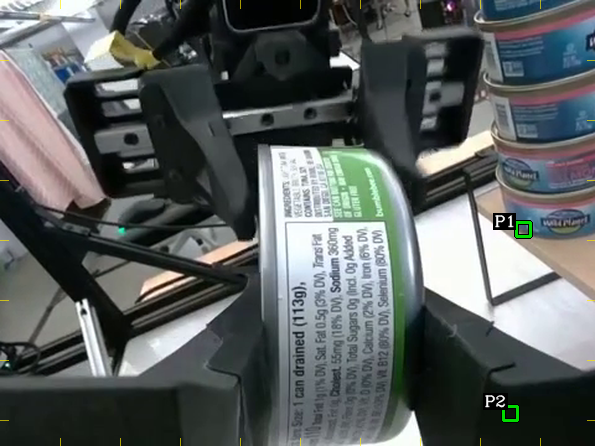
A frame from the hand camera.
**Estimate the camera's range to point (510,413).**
5.3 centimeters.

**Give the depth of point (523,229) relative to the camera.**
32.1 centimeters.

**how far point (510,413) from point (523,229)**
30.9 centimeters.

